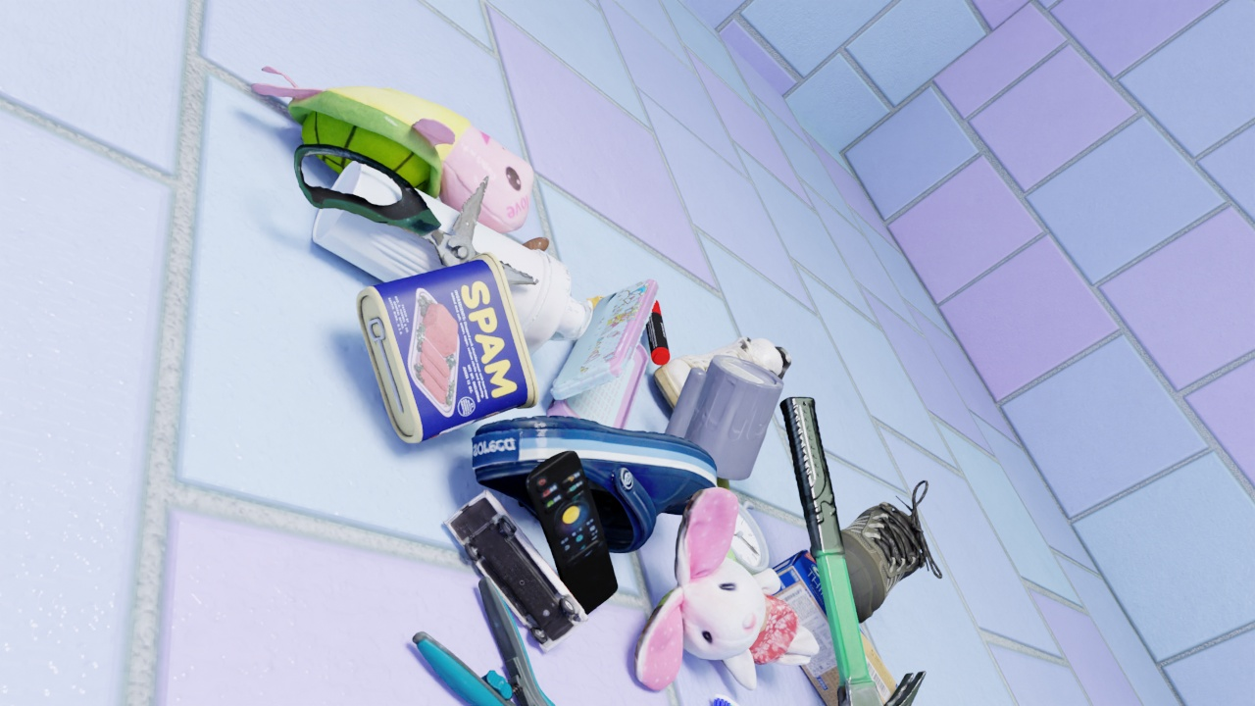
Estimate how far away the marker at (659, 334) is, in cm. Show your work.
Edge pixels: (654, 301), (666, 363)
True span parallel to the image plane ≈ 7.2 cm
Span in pixels = √((666 - 654)² + (363 - 301)²) = 63 px
Focal length ≈ 900 px
Depth = focal length × true span / span in pixels = 900 × 7.2 / 63 = 102.9 cm
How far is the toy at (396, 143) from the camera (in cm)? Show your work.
Edge pixels: (254, 85), (529, 209)
True span parallel to the image plane ≈ 25.1 cm
Span in pixels = √((529 - 254)² + (209 - 85)²) = 302 px
Depth = focal length × true span / span in pixels = 900 × 25.1 / 302 = 74.8 cm
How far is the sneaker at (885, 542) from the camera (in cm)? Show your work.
Edge pixels: (925, 480), (860, 622)
True span parallel to the image plane ≈ 16.8 cm
Span in pixels = √((925 - 860)² + (622 - 480)²) = 156 px
Depth = focal length × true span / span in pixels = 900 × 16.8 / 156 = 96.9 cm
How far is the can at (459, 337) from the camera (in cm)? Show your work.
Edge pixels: (425, 272), (471, 422)
True span parallel to the image plane ≈ 11.0 cm
Span in pixels = √((471 - 425)² + (422 - 272)²) = 157 px
Depth = focal length × true span / span in pixels = 900 × 11.0 / 157 = 63.1 cm
